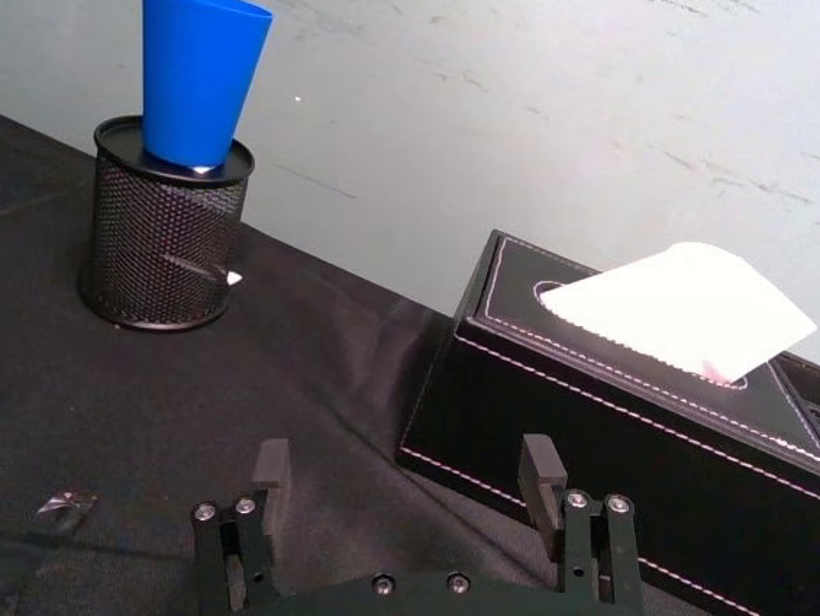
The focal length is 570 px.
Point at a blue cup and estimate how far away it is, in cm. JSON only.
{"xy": [202, 35], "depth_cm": 25.8}
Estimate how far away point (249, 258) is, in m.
0.423
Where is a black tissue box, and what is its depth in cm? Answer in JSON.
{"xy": [720, 467], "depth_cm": 24.1}
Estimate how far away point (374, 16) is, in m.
0.628
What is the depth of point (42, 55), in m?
0.802
